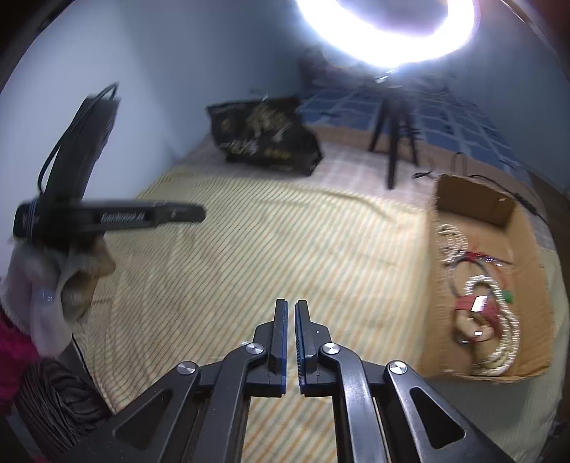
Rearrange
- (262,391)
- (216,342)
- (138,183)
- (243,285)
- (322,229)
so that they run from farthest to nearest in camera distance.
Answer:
(138,183) → (322,229) → (243,285) → (216,342) → (262,391)

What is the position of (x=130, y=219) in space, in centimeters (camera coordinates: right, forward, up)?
(-10.3, 11.9, 1.9)

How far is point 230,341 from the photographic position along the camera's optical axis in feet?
0.75

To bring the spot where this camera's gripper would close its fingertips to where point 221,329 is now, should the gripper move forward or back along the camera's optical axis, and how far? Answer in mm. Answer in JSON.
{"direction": "forward", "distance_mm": 109}

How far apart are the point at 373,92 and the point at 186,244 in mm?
1011

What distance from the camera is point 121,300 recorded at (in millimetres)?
288

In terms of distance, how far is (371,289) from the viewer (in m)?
0.23

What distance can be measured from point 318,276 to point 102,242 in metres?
0.23

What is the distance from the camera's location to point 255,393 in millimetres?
66

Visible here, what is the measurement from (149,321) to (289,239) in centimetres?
23.8

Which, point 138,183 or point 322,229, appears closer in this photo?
point 322,229

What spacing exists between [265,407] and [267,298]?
12.6 centimetres

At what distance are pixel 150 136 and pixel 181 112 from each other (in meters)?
0.12

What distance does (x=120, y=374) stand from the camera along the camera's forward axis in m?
0.21

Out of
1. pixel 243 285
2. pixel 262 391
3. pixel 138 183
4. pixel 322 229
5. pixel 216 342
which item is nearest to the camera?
pixel 262 391

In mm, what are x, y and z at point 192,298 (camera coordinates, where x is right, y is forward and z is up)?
(-126, 271, -68)

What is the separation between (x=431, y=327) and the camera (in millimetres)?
166

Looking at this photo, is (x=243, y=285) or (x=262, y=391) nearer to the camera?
(x=262, y=391)

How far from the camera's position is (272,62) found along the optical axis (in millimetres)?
695

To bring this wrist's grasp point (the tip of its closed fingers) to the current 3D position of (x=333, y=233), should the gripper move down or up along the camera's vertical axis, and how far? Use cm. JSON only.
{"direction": "up", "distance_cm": 5.5}

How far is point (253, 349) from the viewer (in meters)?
0.08

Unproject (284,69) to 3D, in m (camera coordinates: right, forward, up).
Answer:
(-0.008, 0.778, 0.831)

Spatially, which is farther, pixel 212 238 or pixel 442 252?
pixel 212 238

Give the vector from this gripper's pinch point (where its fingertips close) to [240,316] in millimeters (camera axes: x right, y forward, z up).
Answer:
(-55, 116, -44)

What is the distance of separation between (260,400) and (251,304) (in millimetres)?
112

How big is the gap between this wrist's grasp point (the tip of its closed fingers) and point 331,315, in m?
0.11

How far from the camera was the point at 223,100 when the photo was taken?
599 mm
